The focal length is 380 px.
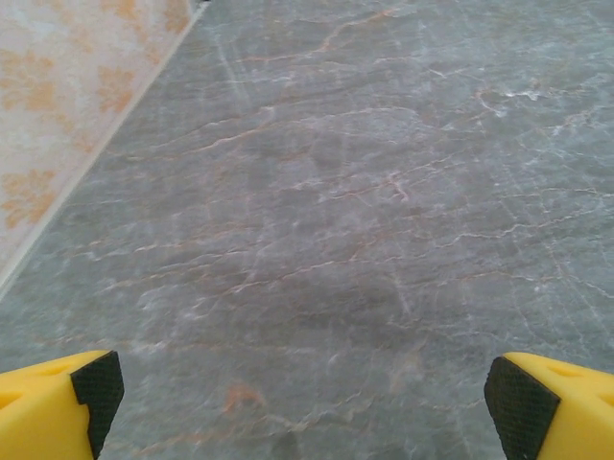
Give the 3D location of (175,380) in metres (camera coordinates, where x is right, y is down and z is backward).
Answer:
(-0.062, 0.073, -0.183)

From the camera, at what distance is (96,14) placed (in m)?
0.35

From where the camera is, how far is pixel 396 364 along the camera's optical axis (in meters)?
0.17

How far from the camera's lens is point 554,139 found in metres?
0.22

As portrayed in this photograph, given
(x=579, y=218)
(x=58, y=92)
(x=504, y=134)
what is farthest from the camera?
(x=58, y=92)

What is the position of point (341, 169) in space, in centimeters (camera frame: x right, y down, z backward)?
(2.4, -3.8, -23.5)

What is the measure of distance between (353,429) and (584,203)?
16.1cm

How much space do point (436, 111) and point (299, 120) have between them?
92 millimetres

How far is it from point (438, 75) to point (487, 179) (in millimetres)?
98

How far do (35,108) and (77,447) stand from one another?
1.053 feet

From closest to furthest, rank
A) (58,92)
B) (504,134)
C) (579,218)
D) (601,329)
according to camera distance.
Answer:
(601,329), (579,218), (504,134), (58,92)

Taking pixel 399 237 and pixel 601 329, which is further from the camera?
pixel 399 237

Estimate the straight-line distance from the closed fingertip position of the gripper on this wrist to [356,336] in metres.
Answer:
0.09

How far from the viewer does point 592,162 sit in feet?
0.67

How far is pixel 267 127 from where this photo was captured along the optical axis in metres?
0.27

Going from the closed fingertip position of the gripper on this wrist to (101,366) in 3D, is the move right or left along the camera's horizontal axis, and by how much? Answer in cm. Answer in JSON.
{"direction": "left", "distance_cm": 4.7}

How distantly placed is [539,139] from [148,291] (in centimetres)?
24.3

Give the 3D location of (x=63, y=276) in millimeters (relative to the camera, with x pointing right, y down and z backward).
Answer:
(-148, 28, -232)

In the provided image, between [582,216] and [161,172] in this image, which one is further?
[161,172]

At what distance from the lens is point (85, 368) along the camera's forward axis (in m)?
0.08

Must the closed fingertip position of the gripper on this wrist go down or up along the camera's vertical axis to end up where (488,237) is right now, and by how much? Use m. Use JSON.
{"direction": "up", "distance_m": 0.031}

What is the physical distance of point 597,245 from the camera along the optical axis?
0.18m

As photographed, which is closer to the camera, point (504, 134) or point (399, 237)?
point (399, 237)

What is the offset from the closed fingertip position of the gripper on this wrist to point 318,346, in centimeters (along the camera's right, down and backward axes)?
(0.6, 2.0, -8.5)

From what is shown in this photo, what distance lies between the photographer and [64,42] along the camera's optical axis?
1.061ft

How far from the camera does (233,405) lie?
0.17 metres

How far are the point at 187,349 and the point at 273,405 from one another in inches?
2.12
